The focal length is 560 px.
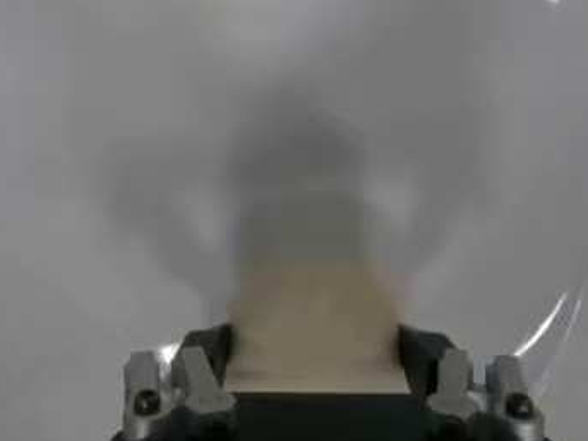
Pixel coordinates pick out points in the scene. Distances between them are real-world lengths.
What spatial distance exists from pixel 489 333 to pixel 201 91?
0.171 m

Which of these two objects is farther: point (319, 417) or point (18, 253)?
point (18, 253)

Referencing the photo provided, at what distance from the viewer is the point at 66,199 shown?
24.2cm

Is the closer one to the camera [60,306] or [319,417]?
[319,417]

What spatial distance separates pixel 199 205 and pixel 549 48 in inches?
6.95

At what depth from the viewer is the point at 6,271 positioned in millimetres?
240

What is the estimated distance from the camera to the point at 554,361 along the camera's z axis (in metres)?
0.270

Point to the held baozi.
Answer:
(312,332)

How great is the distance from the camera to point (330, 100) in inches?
10.00

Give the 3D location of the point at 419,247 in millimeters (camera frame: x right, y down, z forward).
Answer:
(57, 12, 255)

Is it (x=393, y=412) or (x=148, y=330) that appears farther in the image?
(x=148, y=330)

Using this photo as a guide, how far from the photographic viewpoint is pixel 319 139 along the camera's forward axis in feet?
0.834

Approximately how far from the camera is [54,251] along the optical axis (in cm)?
24.0

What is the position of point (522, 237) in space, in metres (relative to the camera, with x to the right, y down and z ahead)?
(0.103, 0.008, 0.256)

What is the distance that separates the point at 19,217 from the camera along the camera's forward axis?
0.240 m

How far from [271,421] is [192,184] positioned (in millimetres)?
124

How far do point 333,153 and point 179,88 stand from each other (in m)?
0.075

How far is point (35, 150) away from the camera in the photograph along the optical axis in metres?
0.240
